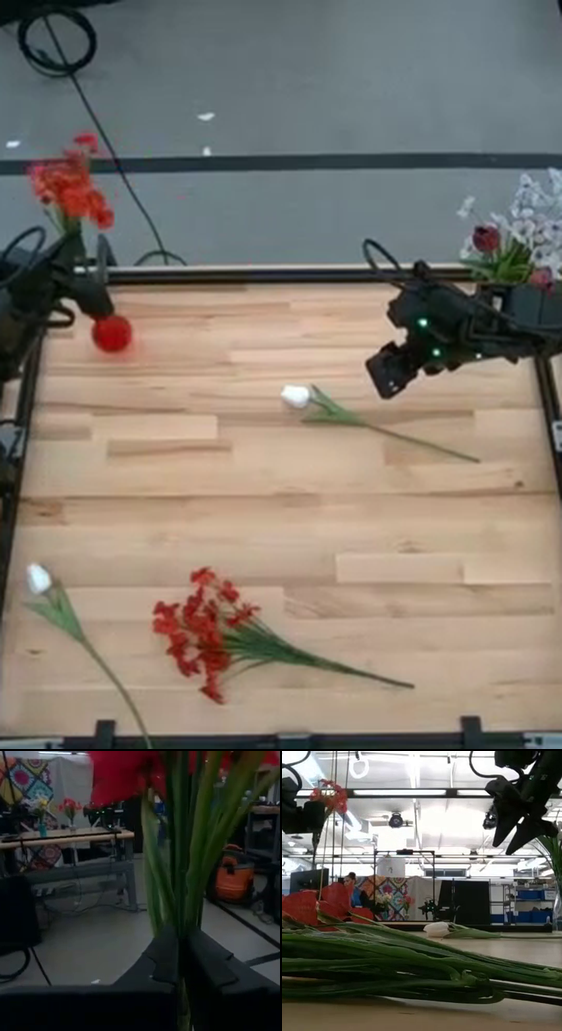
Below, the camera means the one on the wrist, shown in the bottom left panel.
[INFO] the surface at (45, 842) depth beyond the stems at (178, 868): 2.18 m
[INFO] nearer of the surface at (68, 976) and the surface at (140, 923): The surface at (68, 976)
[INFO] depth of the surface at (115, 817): 2.72 m
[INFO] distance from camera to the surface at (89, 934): 2.44 m
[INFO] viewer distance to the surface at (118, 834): 2.40 m
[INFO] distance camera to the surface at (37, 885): 2.65 m
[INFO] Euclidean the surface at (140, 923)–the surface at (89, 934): 0.51 m
